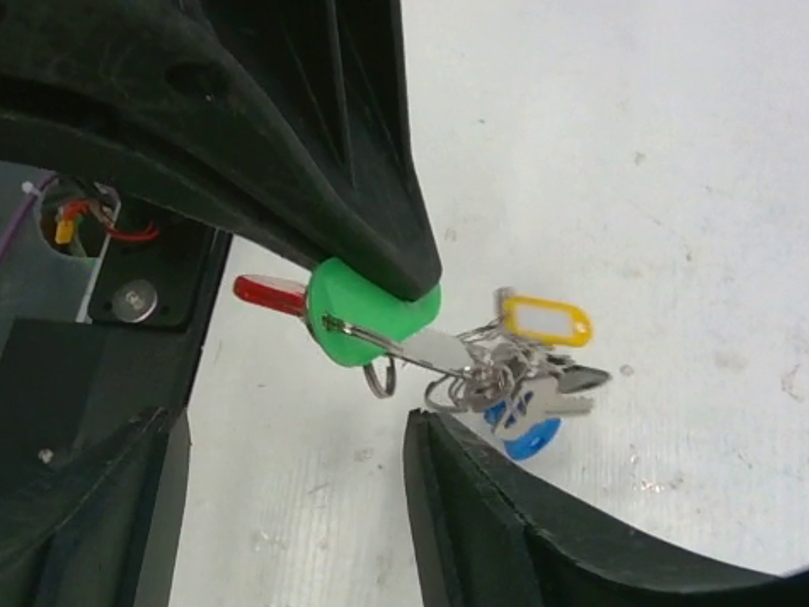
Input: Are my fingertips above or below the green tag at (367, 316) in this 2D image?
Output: Below.
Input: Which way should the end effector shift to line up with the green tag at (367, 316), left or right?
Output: right
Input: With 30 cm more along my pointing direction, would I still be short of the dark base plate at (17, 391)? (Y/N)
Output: N.
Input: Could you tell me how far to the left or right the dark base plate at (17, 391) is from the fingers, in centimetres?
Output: left by 17.9
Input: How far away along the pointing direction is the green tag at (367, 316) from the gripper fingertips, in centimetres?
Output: 1.6
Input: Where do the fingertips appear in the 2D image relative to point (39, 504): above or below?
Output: Above.
